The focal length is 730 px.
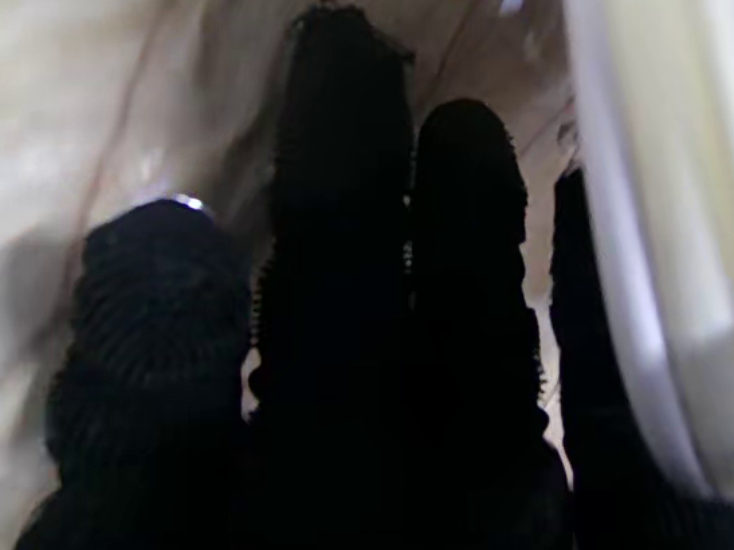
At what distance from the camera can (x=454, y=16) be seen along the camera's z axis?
129mm

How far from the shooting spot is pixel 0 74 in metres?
0.08

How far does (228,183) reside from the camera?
0.335 ft

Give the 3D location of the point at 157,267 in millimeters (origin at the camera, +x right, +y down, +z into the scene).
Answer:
(-24, -1, 89)

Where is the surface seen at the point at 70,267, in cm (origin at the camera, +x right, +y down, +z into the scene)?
(-3.5, -0.1, 9.3)

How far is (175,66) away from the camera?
3.68 inches

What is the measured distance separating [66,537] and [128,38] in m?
0.06

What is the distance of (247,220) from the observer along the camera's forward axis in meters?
0.11

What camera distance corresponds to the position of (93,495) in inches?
3.31

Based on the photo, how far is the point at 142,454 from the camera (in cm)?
8.6

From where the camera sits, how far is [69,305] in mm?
98

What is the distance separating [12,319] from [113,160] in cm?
2.3

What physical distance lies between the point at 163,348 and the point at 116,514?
0.02 m

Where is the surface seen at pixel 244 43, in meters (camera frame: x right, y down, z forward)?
(-0.016, -0.032, 0.099)

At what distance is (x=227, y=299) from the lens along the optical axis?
0.09 meters

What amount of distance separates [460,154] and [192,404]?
5.3 centimetres
